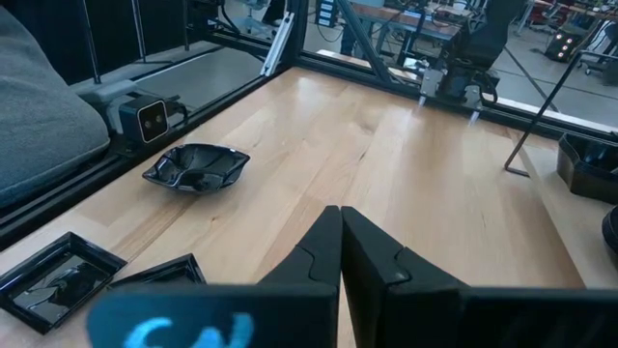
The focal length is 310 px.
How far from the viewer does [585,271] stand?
0.917 ft

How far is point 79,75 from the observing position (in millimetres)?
2173

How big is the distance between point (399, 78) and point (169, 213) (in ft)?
1.863

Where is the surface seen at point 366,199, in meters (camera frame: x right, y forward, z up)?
(0.074, 0.388, -0.034)

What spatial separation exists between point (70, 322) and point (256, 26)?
70.3cm

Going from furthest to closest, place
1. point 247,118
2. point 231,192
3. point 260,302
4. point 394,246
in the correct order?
point 247,118
point 231,192
point 394,246
point 260,302

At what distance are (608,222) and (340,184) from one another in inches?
10.91

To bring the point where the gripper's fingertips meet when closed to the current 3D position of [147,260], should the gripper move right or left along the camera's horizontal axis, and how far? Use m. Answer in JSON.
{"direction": "left", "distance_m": 0.150}

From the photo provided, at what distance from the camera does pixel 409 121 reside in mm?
586

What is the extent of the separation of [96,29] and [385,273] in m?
2.780

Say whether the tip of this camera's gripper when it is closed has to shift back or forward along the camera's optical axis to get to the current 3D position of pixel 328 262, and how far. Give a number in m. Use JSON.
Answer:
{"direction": "back", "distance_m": 0.042}

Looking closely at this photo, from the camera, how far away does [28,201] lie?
29.4 centimetres

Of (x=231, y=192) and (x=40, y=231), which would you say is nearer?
(x=40, y=231)

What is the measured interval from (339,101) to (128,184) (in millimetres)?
400

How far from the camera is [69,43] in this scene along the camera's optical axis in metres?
2.038

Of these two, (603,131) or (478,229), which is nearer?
(478,229)

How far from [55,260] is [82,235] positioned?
0.035 metres

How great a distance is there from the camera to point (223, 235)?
0.314 meters

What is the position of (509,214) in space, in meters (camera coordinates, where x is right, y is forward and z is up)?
(0.265, 0.406, -0.055)

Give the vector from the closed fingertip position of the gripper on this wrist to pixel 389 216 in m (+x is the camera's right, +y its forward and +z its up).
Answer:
(0.087, 0.261, -0.033)

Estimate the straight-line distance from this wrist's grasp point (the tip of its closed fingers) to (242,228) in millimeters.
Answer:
231

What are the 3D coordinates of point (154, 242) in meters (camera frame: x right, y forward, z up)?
(-0.143, 0.294, -0.066)

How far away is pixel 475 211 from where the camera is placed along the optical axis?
1.312 feet

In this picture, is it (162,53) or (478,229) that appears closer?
(478,229)

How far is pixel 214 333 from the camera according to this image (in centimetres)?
3.5

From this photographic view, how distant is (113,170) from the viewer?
0.344 m

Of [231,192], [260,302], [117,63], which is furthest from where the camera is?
[117,63]
